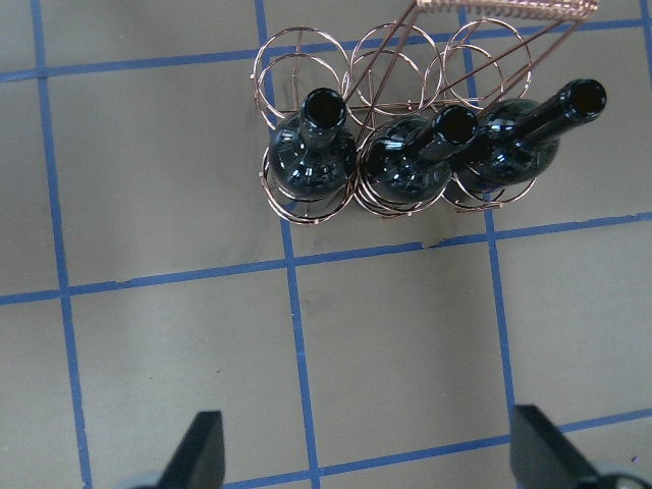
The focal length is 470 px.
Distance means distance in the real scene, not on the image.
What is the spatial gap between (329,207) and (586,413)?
0.399 m

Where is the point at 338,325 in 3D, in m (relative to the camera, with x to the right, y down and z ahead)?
(0.008, 0.096, 0.538)

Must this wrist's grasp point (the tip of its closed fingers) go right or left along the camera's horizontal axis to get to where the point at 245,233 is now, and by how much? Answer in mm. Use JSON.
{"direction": "left", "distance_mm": 109}

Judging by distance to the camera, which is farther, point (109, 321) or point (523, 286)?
point (523, 286)

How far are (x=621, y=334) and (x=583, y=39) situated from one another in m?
0.365

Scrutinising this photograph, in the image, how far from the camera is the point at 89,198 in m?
0.512

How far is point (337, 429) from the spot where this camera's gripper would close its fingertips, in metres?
0.408

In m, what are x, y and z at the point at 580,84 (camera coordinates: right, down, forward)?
(0.159, -0.101, 0.300)

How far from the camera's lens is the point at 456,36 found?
53.8cm

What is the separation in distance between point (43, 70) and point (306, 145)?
36.5cm

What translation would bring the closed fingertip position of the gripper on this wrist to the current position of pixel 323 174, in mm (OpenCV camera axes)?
(-17, -111, 201)

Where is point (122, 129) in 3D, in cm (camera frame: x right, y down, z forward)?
(-23.0, -12.2, 51.7)

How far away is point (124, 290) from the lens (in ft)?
1.689

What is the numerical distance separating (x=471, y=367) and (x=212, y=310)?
1.007 feet

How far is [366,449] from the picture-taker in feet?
1.771

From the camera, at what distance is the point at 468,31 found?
0.559m

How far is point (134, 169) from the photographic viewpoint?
518 mm

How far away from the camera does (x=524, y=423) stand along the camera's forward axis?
5.30 inches

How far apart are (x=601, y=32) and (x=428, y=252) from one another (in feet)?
1.147

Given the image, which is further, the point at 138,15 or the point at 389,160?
the point at 138,15

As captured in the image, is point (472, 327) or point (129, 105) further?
point (472, 327)

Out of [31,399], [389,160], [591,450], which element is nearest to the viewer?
[389,160]

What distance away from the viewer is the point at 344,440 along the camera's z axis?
0.538 meters

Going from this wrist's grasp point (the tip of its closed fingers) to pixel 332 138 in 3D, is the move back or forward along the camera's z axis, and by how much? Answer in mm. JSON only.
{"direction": "forward", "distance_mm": 139}

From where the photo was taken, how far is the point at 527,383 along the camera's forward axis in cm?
56.0

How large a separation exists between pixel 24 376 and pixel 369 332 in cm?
37.7

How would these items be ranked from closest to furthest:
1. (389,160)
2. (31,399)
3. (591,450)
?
(389,160) → (31,399) → (591,450)
